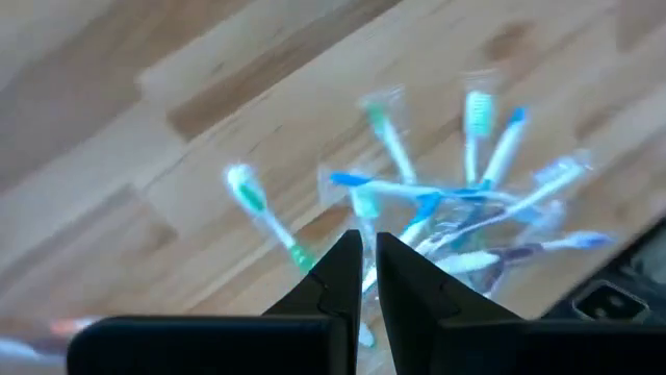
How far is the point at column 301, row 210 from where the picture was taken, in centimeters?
Roughly 22.9 cm from the viewpoint.

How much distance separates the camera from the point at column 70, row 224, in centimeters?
Maybe 19.0 cm.

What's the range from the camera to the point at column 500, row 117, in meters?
Close to 0.257 m.

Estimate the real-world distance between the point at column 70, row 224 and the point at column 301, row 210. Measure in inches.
5.3 in

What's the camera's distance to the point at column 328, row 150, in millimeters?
Depth: 224 mm.

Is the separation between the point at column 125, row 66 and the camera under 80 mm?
No

